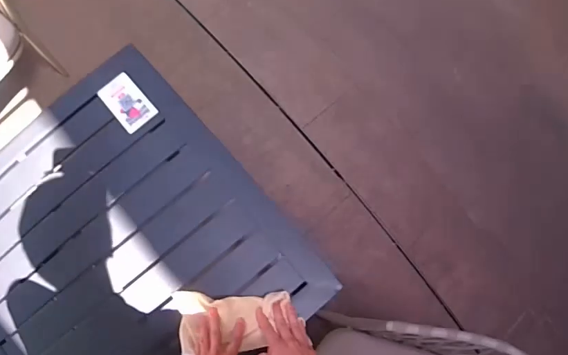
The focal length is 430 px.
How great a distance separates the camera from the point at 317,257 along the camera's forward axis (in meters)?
0.798

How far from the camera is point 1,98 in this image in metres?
1.534

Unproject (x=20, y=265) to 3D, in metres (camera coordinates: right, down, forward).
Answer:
(-0.514, 0.173, 0.706)

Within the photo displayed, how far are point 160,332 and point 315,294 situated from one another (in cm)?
29.7

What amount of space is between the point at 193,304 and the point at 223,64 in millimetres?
1214

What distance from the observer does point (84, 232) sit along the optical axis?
0.737 meters

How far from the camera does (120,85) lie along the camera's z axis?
0.808 metres

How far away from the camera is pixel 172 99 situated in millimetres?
823

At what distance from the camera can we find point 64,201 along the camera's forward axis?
0.744 metres

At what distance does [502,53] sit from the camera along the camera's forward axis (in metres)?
1.825

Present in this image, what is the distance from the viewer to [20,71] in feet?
5.058

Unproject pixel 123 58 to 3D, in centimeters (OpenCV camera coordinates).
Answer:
(-33.4, -25.6, 83.0)

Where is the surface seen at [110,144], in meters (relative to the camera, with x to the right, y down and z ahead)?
(-0.336, -0.065, 0.780)

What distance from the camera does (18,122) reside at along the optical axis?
146.5 centimetres
